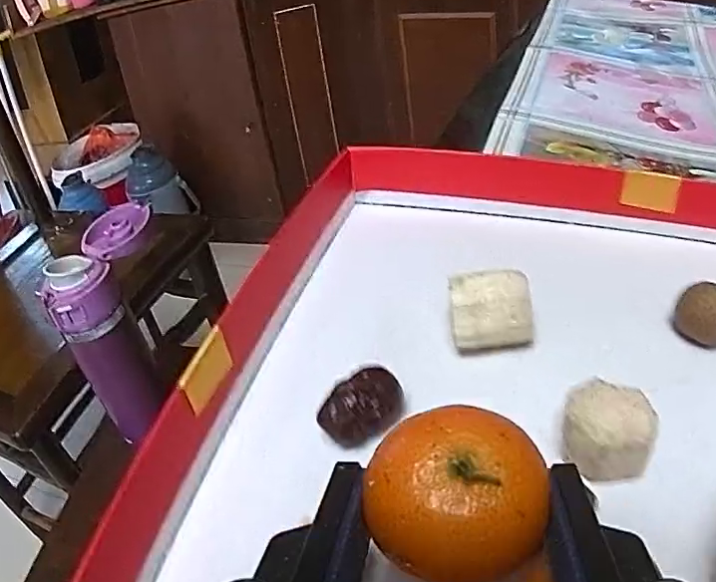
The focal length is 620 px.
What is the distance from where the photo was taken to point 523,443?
0.342ft

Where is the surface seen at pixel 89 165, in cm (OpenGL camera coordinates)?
(-75.4, 34.7, -157.3)

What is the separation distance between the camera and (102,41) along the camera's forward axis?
1.812 m

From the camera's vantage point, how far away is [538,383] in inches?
7.31

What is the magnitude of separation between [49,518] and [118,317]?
0.744 meters

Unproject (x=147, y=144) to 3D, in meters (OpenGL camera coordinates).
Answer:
(-0.601, 0.410, -1.628)

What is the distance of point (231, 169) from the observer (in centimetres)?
158.6

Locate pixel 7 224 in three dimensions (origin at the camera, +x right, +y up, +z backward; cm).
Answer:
(-122.0, 23.6, -187.1)

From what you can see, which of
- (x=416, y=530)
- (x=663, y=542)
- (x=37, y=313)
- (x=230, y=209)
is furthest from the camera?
(x=230, y=209)

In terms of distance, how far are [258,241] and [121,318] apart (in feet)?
4.108

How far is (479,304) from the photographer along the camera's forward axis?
0.186 metres

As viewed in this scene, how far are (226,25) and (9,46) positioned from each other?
33.78 inches

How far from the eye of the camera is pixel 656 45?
1.554ft

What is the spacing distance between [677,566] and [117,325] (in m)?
0.431

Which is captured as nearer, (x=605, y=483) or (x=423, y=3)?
(x=605, y=483)

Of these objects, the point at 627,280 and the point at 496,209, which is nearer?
the point at 627,280

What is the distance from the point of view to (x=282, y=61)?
1.403m

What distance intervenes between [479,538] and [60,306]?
41.2 centimetres

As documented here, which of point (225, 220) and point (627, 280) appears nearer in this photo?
point (627, 280)

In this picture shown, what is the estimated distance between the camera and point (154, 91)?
1.504 metres

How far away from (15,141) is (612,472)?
105.2 cm

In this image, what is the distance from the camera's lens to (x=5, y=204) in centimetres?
191.5

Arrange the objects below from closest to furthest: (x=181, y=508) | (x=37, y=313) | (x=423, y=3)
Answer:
(x=181, y=508) < (x=37, y=313) < (x=423, y=3)
